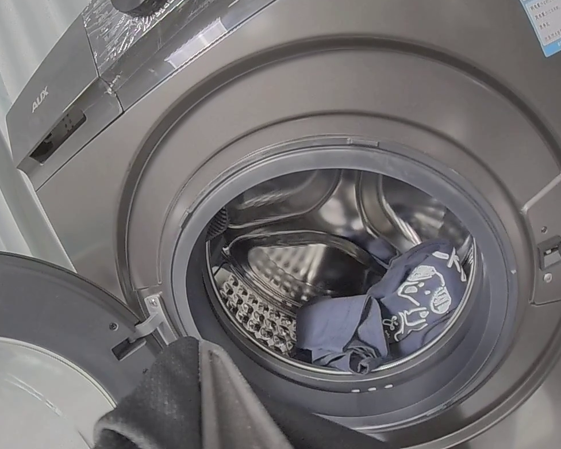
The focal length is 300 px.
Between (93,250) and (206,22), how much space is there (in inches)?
11.52

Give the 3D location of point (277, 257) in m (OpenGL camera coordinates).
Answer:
(-0.006, -0.068, -0.634)

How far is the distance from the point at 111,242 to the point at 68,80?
0.621 feet

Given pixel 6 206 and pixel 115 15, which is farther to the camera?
pixel 6 206

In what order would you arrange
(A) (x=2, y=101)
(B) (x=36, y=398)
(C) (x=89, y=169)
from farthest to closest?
1. (A) (x=2, y=101)
2. (C) (x=89, y=169)
3. (B) (x=36, y=398)

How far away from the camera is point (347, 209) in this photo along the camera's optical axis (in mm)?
531

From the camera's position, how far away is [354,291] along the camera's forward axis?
642 mm

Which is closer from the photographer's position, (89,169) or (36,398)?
(36,398)

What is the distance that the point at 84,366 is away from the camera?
0.847ft

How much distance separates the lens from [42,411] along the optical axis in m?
0.19

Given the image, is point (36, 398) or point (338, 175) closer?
point (36, 398)

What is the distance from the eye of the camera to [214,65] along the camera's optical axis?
20.3 centimetres

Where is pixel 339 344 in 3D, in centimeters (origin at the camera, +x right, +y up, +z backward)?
(8.8, -17.0, -42.9)

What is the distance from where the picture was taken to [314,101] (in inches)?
8.39

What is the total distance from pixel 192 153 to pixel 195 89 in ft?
0.19

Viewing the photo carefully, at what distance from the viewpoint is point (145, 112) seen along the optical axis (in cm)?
23.0

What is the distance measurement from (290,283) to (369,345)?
9.67 inches

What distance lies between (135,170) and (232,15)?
0.17m

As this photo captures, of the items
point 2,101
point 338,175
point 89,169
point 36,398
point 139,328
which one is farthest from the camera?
point 2,101

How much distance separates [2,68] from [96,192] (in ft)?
4.12

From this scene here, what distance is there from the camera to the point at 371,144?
8.24 inches

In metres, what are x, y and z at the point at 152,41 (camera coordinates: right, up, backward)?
(-0.098, 0.149, -0.198)

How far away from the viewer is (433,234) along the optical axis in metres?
0.51
